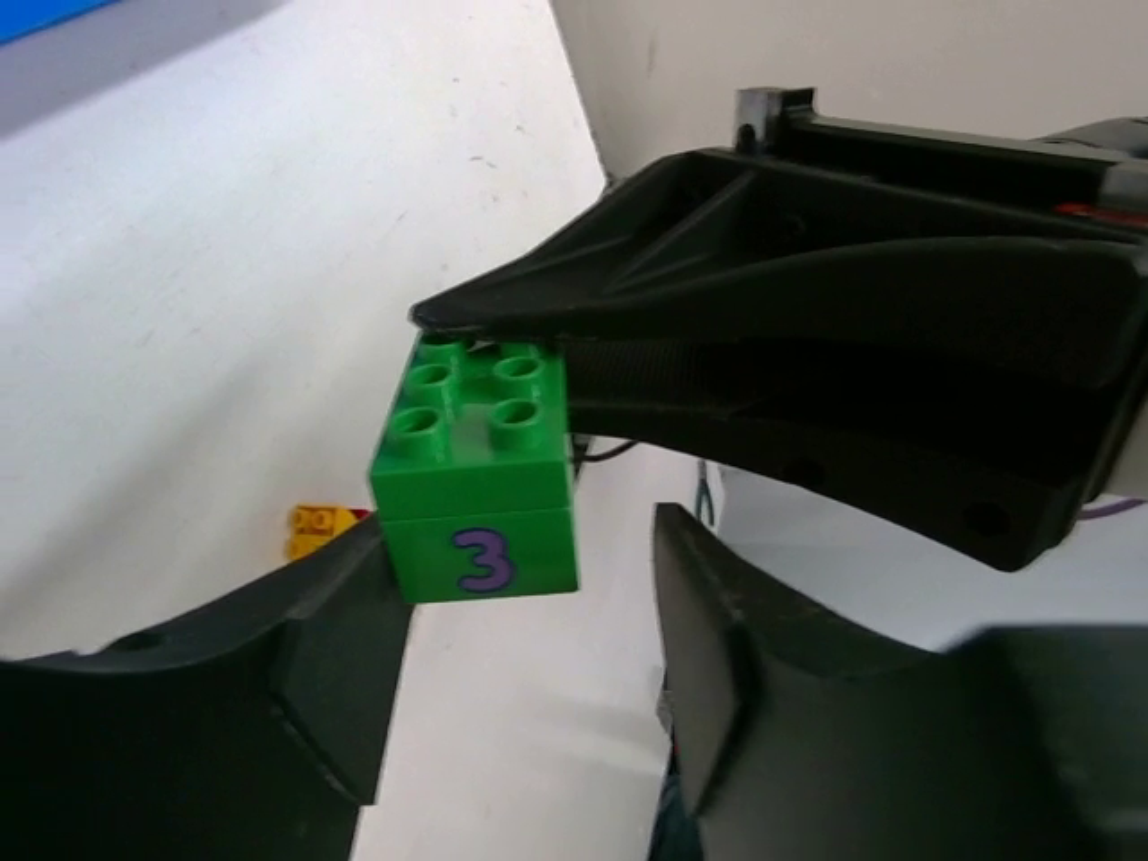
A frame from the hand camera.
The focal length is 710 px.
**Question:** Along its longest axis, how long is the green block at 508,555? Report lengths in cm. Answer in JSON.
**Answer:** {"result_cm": 3.1}

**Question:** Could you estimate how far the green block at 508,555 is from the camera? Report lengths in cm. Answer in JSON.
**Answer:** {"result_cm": 11.9}

